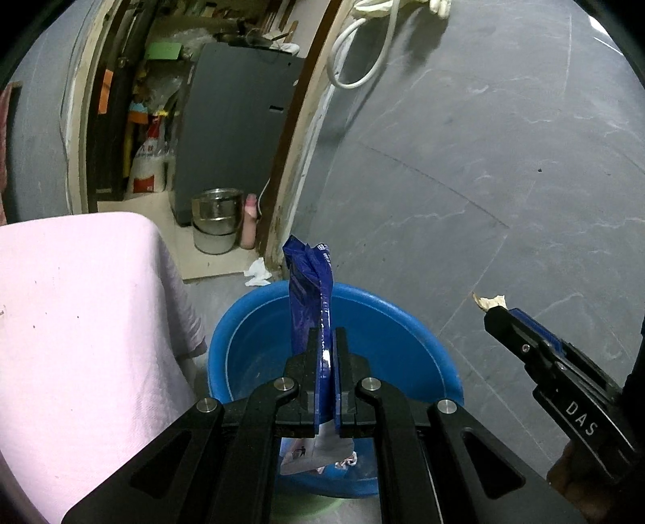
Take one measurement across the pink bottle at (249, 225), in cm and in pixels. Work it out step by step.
Physical size ≈ 23.8 cm
Endpoints: (247, 249), (252, 193)
Apparent size = √((252 − 247)² + (249 − 193)²) = 56 px
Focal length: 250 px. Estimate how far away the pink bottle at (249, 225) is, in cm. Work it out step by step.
Depth = focal length × physical size ÷ apparent size = 250 × 23.8 ÷ 56 = 106.2 cm
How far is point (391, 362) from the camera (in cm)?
32.9
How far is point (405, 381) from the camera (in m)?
0.297
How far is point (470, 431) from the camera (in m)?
0.050
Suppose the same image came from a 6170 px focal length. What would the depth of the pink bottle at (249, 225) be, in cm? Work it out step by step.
Depth = focal length × physical size ÷ apparent size = 6170 × 23.8 ÷ 56 = 2622.2 cm
